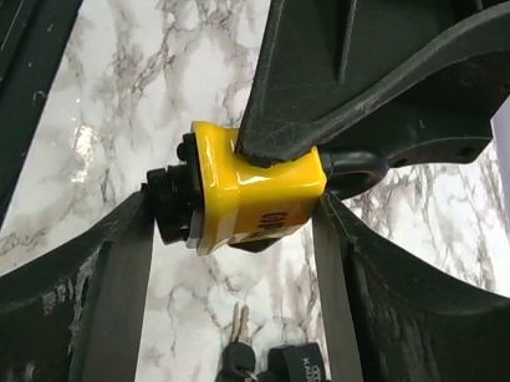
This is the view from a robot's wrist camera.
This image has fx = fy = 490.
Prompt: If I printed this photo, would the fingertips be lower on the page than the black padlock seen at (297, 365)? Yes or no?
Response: No.

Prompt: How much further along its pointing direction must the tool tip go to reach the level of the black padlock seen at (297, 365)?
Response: 0.046 metres from the fingertips.

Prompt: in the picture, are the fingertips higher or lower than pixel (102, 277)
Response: The fingertips are higher in the picture.

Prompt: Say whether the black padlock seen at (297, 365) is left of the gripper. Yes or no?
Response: No

